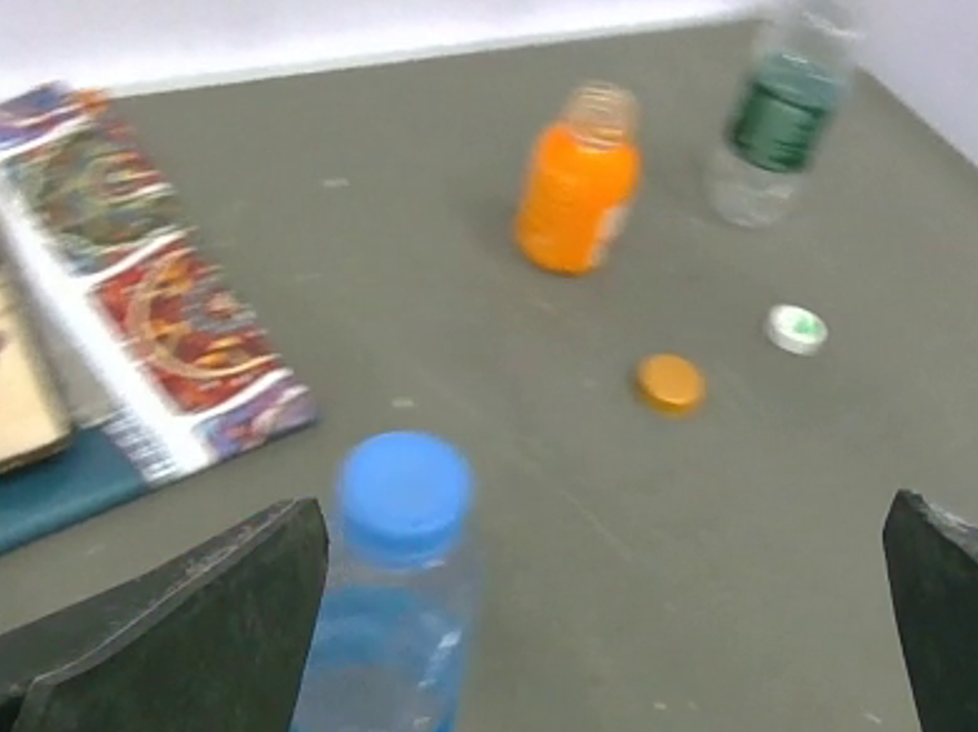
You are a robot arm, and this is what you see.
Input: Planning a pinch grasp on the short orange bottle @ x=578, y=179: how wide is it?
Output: Around 6.7 centimetres
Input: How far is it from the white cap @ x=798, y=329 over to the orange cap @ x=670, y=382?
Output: Around 11.4 centimetres
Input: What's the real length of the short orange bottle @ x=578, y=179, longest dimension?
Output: Around 12.0 centimetres
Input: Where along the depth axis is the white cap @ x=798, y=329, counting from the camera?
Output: Around 64.9 centimetres
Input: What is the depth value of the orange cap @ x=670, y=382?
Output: Around 58.8 centimetres
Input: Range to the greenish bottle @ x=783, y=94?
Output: Around 62.9 centimetres
